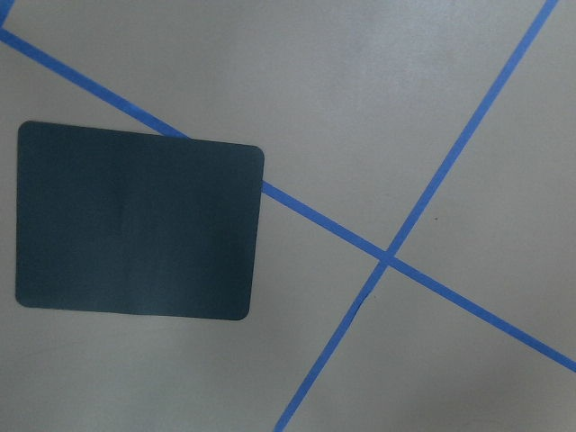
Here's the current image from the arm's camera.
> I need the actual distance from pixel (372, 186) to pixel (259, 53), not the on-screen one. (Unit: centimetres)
15.6 centimeters
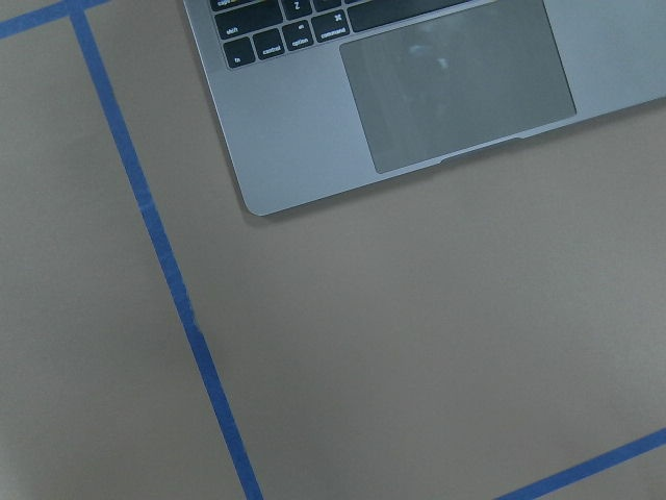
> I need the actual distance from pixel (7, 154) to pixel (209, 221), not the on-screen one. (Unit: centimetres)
13.2 centimeters
